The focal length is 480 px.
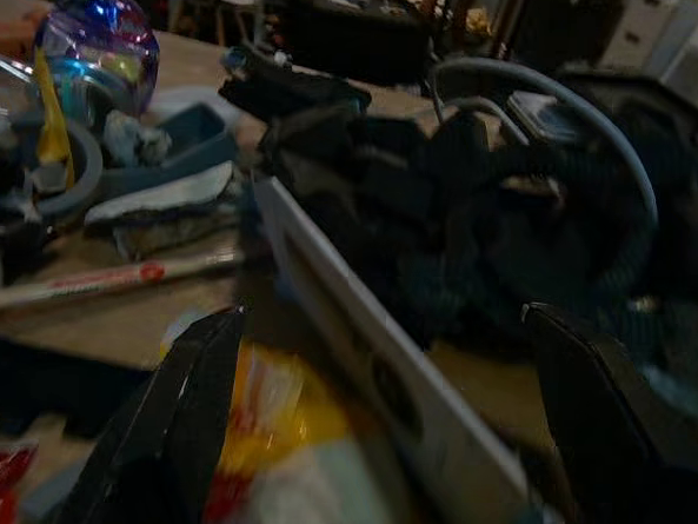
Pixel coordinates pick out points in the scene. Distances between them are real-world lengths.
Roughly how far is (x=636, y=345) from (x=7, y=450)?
21.7cm

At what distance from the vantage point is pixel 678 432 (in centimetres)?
6.7

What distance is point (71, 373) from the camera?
0.191 meters

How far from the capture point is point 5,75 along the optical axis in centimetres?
37.4

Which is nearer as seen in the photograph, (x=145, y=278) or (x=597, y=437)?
(x=597, y=437)

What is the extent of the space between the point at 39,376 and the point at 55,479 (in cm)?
4.8

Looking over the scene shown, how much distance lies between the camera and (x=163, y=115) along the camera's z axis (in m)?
0.336

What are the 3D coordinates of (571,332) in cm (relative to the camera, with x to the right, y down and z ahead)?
(4.1, 1.3, 8.9)

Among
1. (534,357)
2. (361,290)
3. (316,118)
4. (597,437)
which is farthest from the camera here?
(316,118)

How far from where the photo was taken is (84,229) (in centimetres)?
25.4

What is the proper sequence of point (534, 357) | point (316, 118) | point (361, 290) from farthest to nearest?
point (316, 118) > point (361, 290) > point (534, 357)

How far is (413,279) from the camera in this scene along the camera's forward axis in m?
0.179

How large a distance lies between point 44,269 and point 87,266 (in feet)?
0.063

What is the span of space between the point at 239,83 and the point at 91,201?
0.124m

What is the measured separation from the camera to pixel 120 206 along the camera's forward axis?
240mm

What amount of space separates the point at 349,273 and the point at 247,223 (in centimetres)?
15.3

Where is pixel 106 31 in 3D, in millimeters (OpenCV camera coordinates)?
(-165, -157, 323)

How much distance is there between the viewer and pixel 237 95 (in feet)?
1.025

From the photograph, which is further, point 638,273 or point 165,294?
point 165,294

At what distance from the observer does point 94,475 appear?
0.207 feet

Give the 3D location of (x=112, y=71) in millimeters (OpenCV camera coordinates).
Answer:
(-150, -121, 301)

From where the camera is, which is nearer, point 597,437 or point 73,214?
point 597,437

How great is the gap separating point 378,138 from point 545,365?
160mm
